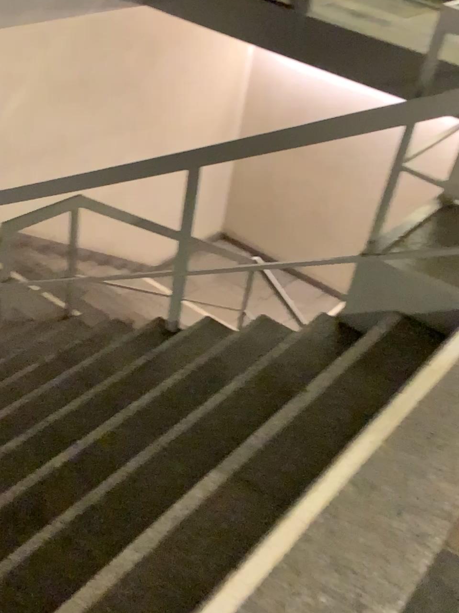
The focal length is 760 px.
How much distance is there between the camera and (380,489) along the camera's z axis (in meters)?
1.95

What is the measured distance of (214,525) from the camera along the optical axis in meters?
1.96

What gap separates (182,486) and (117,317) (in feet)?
6.57

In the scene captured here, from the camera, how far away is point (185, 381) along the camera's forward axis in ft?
9.66

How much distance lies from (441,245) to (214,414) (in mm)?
1225

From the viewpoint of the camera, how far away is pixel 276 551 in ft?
5.80

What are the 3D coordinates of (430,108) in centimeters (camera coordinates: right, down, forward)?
(66, -65, 252)

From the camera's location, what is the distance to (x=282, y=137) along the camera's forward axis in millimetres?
2928

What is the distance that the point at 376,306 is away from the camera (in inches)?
114

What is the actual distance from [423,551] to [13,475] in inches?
55.2

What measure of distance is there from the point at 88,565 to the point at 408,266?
5.58ft

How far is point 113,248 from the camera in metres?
4.97

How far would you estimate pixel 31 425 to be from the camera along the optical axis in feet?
9.48

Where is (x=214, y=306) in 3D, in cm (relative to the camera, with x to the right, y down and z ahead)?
(-7, 0, 381)

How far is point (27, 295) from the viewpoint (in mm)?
4740

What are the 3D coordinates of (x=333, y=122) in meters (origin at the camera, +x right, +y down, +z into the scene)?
(0.39, -0.69, 2.86)
